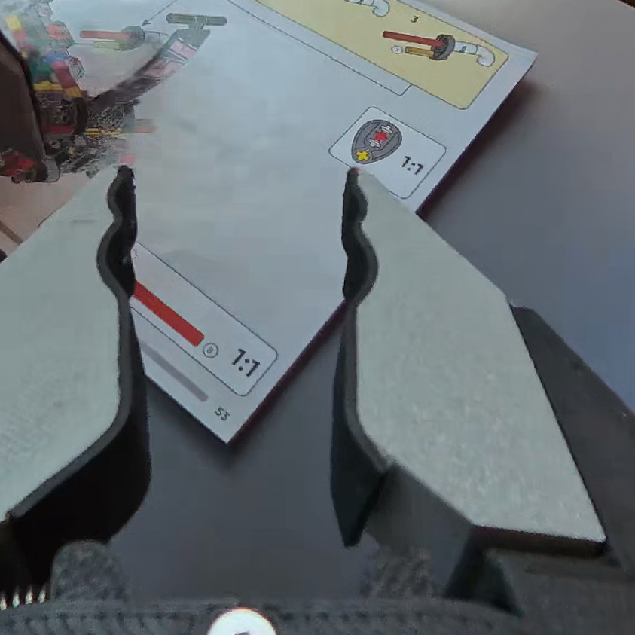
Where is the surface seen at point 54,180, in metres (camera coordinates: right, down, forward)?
(-0.091, -0.048, 0.195)

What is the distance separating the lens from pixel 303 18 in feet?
0.80

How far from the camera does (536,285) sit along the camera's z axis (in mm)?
210

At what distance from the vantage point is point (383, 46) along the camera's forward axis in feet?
0.79

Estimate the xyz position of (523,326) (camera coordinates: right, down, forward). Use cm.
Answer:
(2.9, 0.0, 9.5)

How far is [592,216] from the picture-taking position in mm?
225

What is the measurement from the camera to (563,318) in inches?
8.12

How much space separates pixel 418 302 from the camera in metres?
0.10

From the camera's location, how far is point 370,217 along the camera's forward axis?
11.5 cm

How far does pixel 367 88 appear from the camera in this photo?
231 mm

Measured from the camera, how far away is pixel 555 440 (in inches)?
3.13
